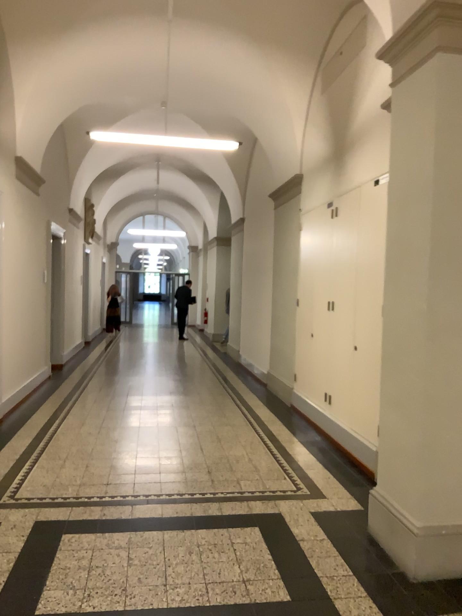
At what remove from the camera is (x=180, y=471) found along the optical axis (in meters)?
4.21

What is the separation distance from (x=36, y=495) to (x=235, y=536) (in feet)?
4.89

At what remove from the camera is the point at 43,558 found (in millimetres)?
2836

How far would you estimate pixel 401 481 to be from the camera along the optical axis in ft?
9.82

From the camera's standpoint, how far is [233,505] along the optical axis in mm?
3602

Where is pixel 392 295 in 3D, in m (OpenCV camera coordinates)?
(0.97, -0.06, 3.13)

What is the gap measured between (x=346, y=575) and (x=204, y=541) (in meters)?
0.83

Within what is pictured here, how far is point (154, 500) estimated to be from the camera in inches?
143

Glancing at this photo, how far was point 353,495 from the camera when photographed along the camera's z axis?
386cm

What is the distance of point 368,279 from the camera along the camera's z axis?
4695 mm

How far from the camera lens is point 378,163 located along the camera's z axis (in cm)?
448

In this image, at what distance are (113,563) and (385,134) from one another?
3.82 m

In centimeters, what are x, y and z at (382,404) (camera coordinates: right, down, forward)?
(93, 60, 319)

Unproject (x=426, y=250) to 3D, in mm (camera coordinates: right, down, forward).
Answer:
(1029, -297, 2746)

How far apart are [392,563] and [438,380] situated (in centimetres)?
108

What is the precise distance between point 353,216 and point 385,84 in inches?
46.4

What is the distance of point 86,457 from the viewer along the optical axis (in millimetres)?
4453
